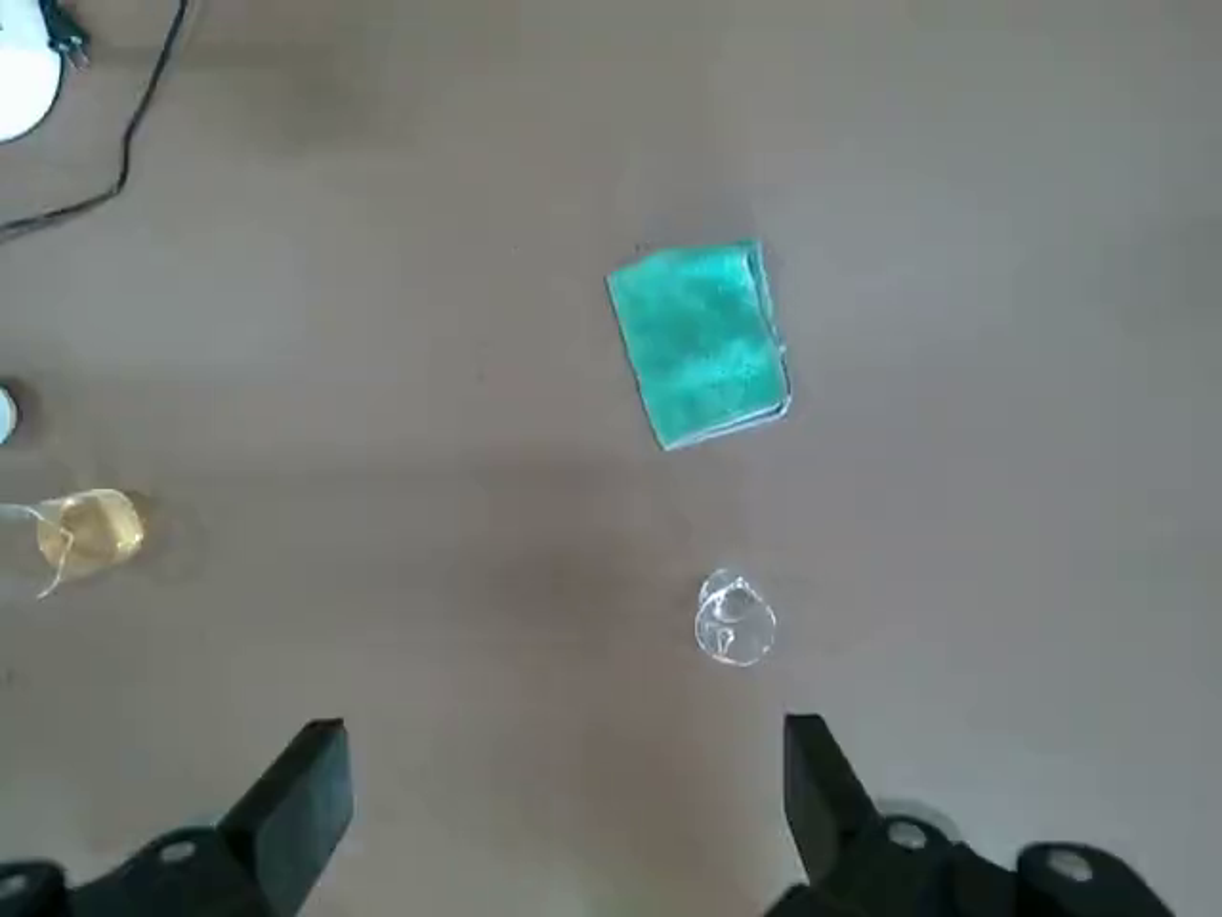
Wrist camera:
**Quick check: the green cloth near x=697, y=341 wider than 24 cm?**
no

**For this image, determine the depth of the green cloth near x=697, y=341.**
0.574 m

